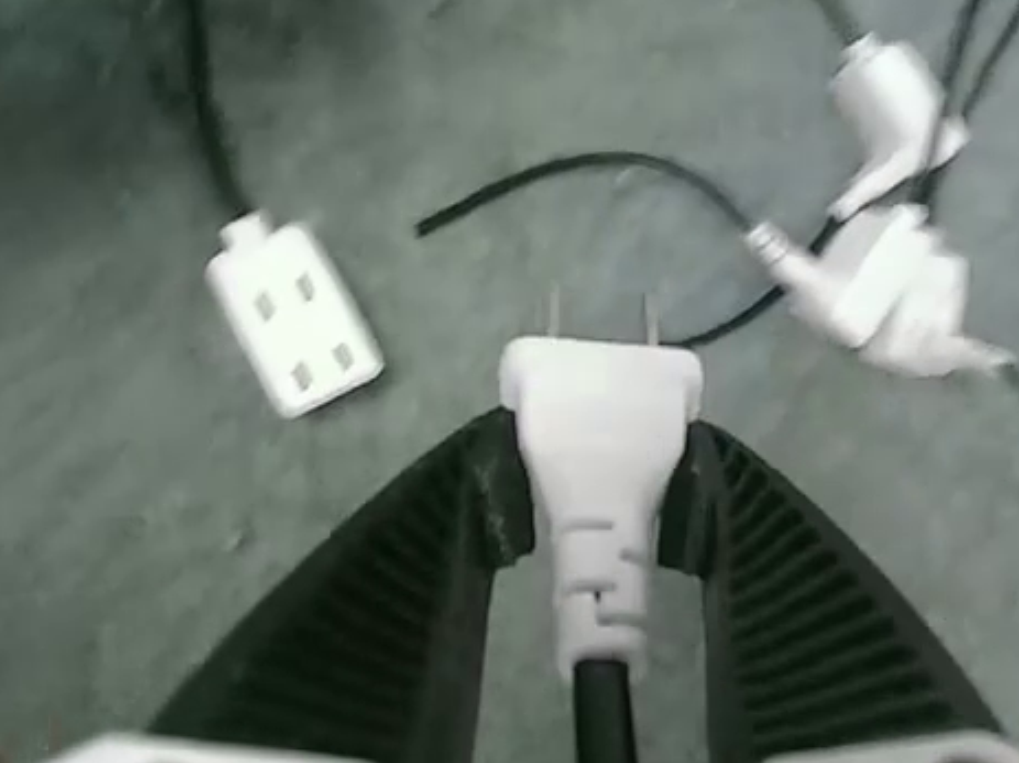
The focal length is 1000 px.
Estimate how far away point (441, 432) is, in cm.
31.9
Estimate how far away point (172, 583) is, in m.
0.283
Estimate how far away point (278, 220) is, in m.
0.303
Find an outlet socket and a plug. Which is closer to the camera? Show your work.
Outlet socket: pixel (293, 317), depth ≈ 28.7 cm
Plug: pixel (601, 423), depth ≈ 12.9 cm
Depths: 12.9 < 28.7
Answer: plug
